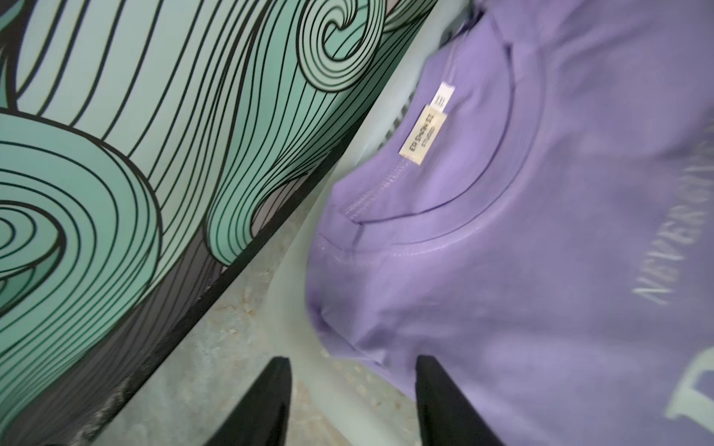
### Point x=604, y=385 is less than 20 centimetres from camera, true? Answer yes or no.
Yes

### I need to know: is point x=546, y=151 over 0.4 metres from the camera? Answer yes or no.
No

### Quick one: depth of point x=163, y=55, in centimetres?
Approximately 16.7 centimetres

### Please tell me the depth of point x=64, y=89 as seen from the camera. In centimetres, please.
Approximately 14.7 centimetres

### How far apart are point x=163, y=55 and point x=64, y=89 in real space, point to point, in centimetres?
Approximately 5.7 centimetres

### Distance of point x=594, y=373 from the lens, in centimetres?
Approximately 12.3 centimetres

